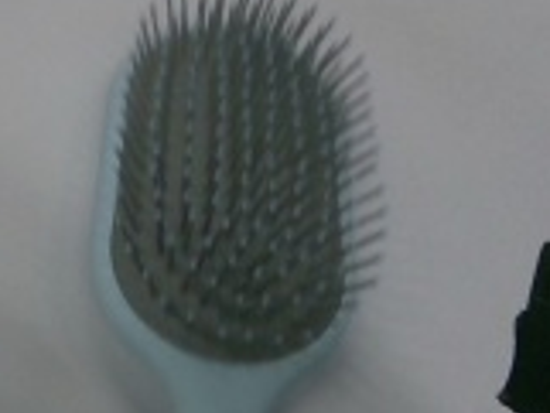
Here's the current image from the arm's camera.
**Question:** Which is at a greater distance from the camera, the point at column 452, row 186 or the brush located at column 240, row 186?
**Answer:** point at column 452, row 186

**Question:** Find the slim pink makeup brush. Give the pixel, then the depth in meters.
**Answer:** not found

